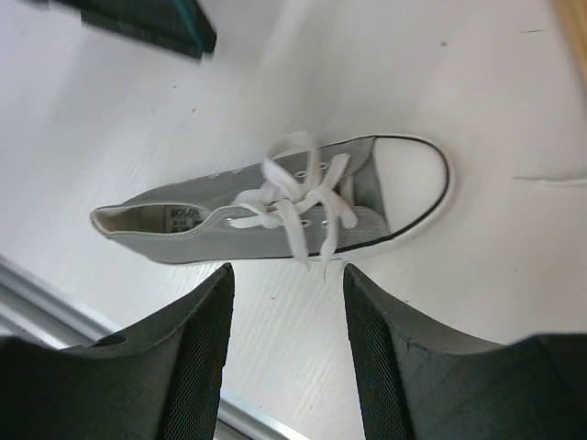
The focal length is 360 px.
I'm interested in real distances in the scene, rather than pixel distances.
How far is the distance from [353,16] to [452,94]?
10.3 cm

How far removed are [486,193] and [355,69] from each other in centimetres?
14.3

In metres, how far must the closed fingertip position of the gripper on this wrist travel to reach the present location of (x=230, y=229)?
0.10

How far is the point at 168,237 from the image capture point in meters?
0.25

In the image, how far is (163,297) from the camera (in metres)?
0.32

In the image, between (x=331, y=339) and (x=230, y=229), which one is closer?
(x=230, y=229)

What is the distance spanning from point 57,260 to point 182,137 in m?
0.17

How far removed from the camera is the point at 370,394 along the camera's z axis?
9.5 cm

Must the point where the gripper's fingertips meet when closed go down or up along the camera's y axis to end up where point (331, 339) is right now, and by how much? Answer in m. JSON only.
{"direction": "down", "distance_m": 0.077}

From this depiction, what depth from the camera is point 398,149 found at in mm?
286

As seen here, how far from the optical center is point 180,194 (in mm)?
255

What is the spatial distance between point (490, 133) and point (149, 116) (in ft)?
0.94

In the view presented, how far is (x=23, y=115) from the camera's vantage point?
34.0cm

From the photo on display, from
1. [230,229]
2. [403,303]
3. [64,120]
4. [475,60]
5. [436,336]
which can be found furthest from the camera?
[64,120]

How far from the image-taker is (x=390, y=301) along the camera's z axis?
101 millimetres

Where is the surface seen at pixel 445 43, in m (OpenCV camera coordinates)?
(0.121, -0.140, 0.280)

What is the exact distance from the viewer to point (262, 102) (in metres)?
0.30

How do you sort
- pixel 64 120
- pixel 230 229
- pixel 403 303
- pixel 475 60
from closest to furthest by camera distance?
pixel 403 303, pixel 230 229, pixel 475 60, pixel 64 120

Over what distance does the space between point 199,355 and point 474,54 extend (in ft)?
0.98

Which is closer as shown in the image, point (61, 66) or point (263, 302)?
point (263, 302)

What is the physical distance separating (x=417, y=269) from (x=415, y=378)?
23.7cm

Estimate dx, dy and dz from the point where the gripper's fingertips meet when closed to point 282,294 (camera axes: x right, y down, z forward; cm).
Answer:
(-0.5, 4.1, 15.3)

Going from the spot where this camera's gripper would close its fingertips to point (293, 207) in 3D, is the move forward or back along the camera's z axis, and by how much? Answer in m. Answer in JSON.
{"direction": "forward", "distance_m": 0.074}

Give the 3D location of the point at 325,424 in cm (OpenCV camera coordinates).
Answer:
(2.8, 17.0, 29.7)

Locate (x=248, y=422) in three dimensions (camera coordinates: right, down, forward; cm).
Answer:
(-3.8, 17.5, 30.9)

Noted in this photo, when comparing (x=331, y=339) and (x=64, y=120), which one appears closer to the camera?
(x=331, y=339)

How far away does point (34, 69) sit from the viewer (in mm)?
338
